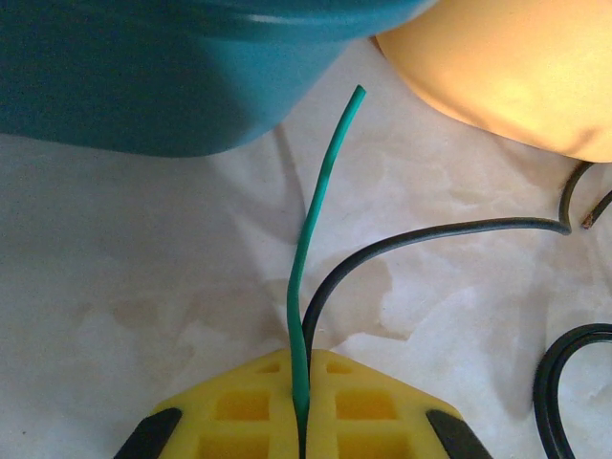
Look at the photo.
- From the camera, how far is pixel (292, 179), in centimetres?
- Approximately 11.0 centimetres.
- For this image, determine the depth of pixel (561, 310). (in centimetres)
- 13.9 centimetres.
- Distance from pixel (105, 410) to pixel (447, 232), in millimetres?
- roughly 109 millimetres
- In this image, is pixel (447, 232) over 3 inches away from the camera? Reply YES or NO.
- YES
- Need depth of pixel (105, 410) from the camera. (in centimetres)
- About 8.0 centimetres.
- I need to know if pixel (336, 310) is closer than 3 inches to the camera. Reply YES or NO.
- NO
